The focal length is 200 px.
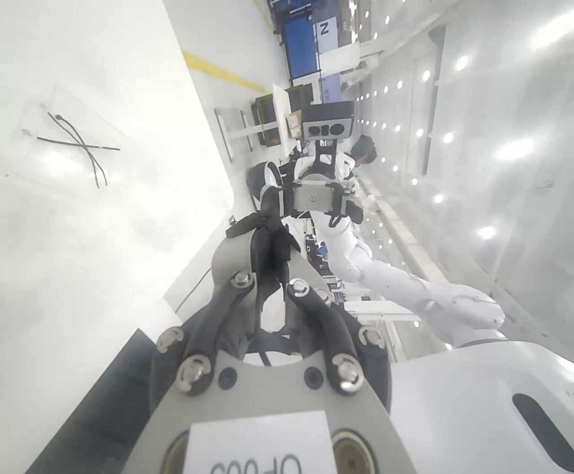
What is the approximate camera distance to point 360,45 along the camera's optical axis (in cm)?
490.1

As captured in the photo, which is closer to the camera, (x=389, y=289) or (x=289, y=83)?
(x=389, y=289)

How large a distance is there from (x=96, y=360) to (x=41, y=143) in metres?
0.26

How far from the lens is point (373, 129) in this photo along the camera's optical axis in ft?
19.39

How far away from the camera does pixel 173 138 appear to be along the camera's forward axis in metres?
0.42

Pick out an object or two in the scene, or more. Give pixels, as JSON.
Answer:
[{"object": "clear sheet", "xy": [108, 126]}]

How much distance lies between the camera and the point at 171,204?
0.40 m

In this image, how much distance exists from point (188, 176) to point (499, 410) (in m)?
0.65

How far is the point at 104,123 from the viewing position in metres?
0.29

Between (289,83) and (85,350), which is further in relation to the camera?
(289,83)

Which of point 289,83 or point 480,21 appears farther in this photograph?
point 289,83

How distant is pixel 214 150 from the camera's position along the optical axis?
0.57m

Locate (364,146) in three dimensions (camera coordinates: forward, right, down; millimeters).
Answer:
(2038, 904, -905)

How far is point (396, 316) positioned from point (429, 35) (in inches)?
240.64

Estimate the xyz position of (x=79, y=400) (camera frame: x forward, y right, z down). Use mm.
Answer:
(231, -227, 190)

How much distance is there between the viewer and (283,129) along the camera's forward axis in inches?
72.63

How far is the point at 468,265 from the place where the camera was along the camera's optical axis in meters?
4.17

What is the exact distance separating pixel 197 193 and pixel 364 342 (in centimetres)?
48.8
